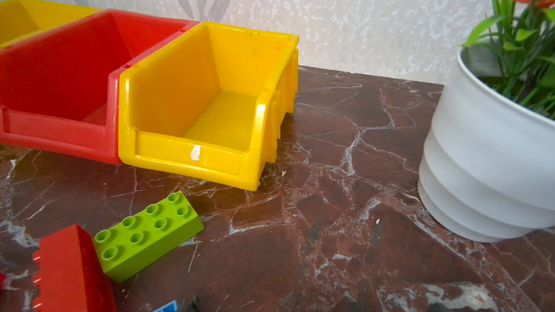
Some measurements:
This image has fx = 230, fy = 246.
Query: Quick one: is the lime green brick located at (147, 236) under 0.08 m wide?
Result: yes
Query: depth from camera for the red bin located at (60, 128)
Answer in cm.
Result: 19.8 cm
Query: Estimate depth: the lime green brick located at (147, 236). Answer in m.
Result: 0.167 m
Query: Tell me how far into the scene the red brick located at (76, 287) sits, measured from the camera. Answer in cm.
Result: 13.2 cm
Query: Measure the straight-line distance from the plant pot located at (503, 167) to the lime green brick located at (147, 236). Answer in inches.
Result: 9.6 in
